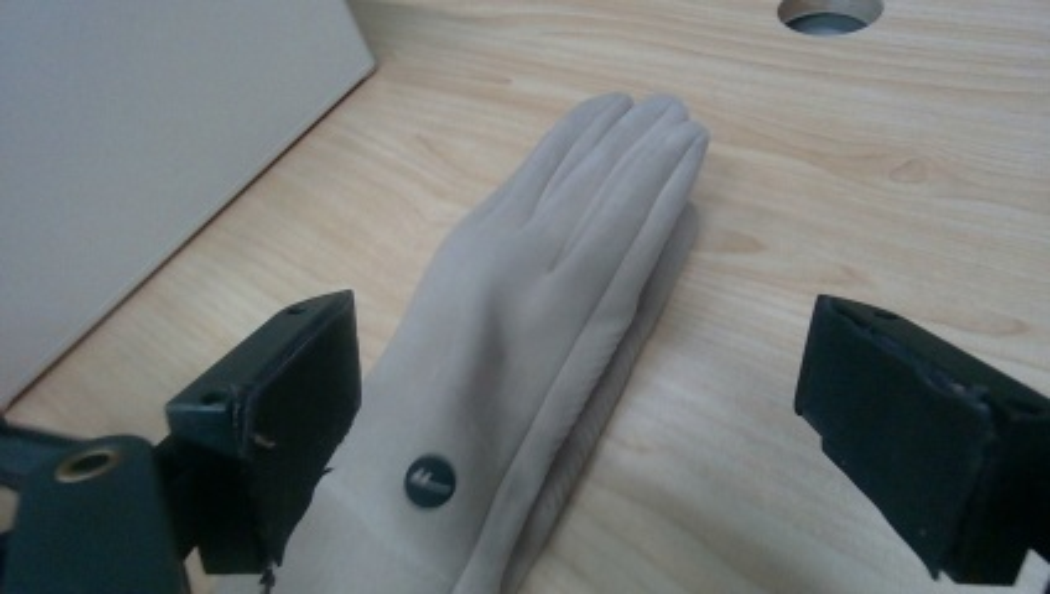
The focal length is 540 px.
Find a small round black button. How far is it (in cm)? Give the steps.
Position in the image: (427, 483)
Edges: (404, 481), (454, 481)
Size in the image = 454 - 404 = 50 px
Real size ≈ 1.5 cm
Depth = focal length × real size / size in the image = 540 × 1.5 / 50 = 16.2 cm
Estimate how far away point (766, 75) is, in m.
0.265
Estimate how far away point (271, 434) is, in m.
0.070
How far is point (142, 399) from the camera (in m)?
0.237
